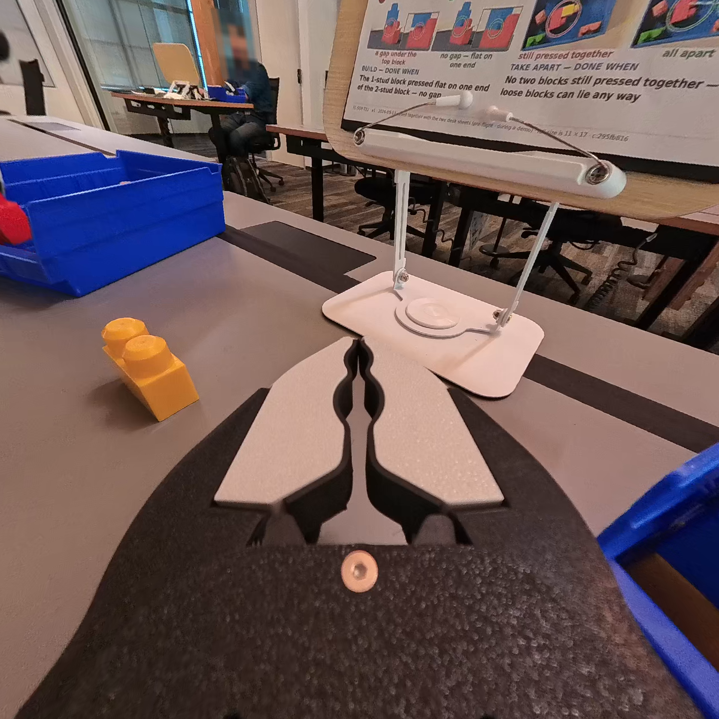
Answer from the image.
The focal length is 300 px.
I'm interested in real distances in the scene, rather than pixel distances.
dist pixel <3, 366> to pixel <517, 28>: 47.5 centimeters
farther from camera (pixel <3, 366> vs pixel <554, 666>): pixel <3, 366>
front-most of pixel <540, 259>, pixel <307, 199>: pixel <540, 259>
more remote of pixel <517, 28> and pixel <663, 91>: pixel <517, 28>
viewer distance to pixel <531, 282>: 213.6 centimeters
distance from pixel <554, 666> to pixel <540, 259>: 238.2 centimeters
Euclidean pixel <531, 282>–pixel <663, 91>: 226.3 centimeters
